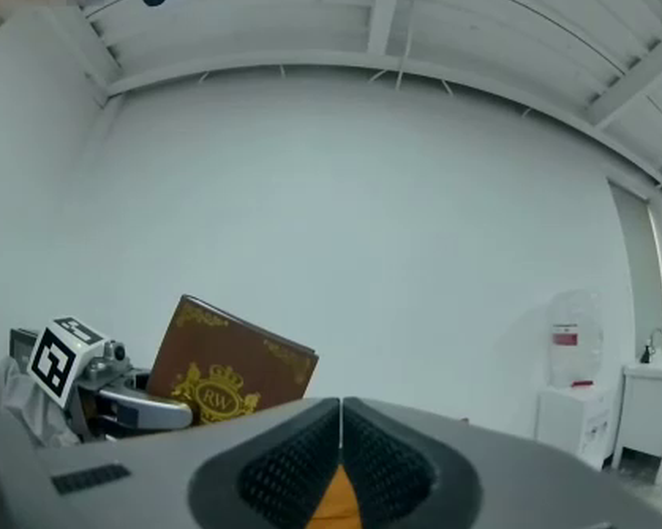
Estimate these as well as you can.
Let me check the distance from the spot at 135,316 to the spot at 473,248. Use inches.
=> 63.2 inches
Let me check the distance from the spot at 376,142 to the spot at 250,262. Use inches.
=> 33.2 inches
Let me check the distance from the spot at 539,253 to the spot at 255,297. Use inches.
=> 56.8 inches
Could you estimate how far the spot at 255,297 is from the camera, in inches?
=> 37.1 inches
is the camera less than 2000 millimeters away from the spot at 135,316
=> Yep
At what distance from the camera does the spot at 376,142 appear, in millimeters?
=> 1121 millimeters
